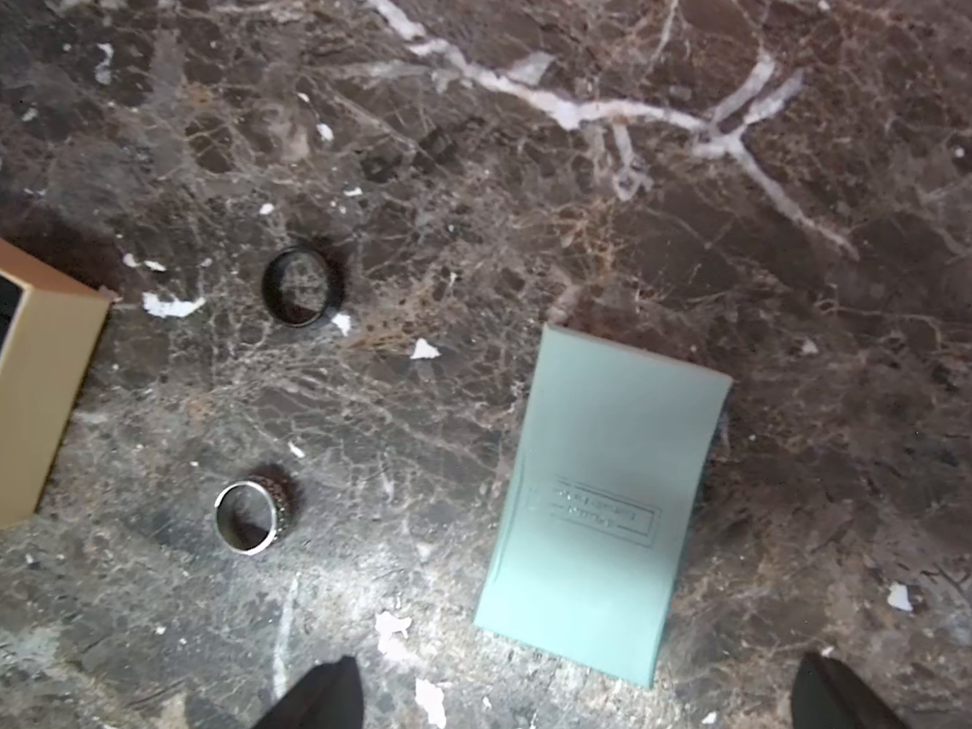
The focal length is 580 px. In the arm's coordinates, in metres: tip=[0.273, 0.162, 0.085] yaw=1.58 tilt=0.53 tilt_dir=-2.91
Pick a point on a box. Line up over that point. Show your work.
Box: pixel (61, 312)
Going straight down, the gripper lands at: (597, 585)
Offset right in the image ~ -0.161 m
Offset up in the image ~ 0.068 m
Image right, in the arm's axes = (cos(yaw), sin(yaw)) = (cos(1.58), sin(1.58)) = (-0.009, 1.000)
Image up, in the arm's axes = (-sin(yaw), cos(yaw)) = (-1.000, -0.009)
Move = offset right * image right + offset up * image up = -0.161 * (-0.009, 1.000) + 0.068 * (-1.000, -0.009) = (-0.067, -0.162) m
Goal = tip + move = (0.273, 0.162) + (-0.067, -0.162) = (0.206, 0.000) m
Distance to move = sqrt((-0.067)**2 + (-0.162)**2) = 0.175 m
Lined up before the move (within 0.02 m)? 0.175 >= 0.02, so no
